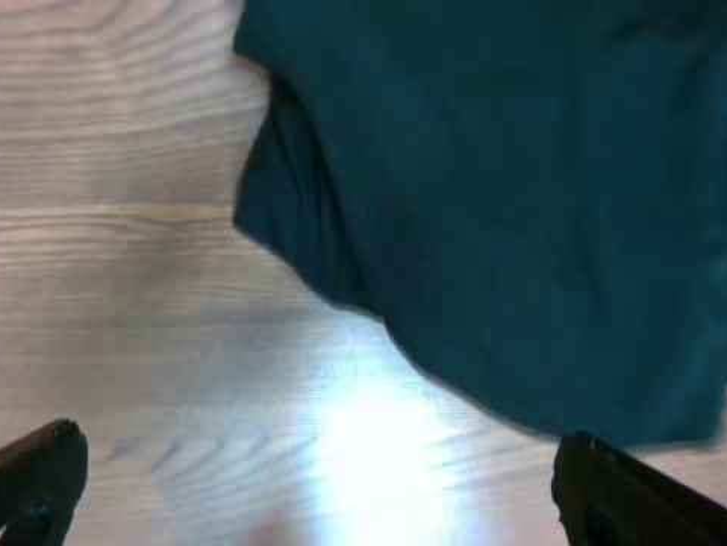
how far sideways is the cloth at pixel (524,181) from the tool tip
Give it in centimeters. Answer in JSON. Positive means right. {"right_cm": 11.2}
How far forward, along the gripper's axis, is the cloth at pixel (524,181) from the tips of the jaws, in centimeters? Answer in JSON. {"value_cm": 19.7}
